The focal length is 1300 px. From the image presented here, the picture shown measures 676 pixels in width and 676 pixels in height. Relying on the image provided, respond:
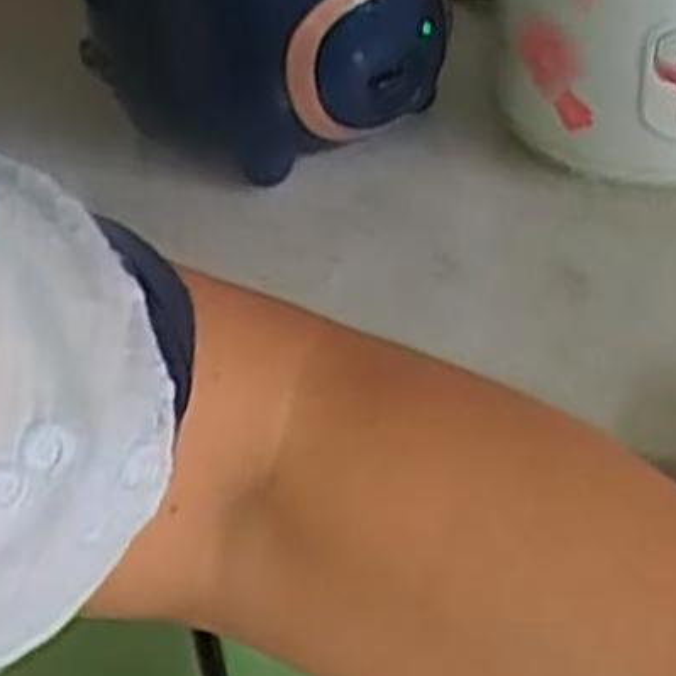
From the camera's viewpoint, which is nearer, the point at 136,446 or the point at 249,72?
the point at 136,446

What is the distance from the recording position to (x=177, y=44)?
911 mm

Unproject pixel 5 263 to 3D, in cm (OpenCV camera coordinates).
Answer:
(-5.2, -1.2, 21.0)

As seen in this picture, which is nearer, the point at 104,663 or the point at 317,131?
the point at 317,131

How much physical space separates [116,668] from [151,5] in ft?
1.620

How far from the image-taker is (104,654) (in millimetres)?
1002

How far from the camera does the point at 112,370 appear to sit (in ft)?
0.704

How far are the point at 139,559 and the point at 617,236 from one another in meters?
0.713

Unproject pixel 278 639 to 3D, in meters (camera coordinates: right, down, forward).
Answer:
(-0.012, 0.059, 0.260)

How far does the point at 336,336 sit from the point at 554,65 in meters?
0.623

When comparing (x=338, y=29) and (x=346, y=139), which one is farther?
(x=346, y=139)

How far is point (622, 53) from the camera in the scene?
2.596 feet

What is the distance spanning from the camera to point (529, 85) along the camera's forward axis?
0.872 m

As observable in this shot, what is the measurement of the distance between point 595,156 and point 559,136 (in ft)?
0.093

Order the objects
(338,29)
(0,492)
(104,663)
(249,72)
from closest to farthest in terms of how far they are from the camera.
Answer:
(0,492) → (338,29) → (249,72) → (104,663)

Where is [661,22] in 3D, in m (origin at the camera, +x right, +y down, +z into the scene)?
(0.196, -0.192, 0.771)

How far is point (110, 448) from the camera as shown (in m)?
0.212

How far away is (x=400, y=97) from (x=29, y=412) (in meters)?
0.690

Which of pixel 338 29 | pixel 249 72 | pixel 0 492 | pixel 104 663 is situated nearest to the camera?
pixel 0 492

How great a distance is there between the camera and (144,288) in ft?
0.759

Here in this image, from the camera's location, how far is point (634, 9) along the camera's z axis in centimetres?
76.9

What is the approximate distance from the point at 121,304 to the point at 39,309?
0.014 m

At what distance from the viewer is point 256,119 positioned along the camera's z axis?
3.014 ft
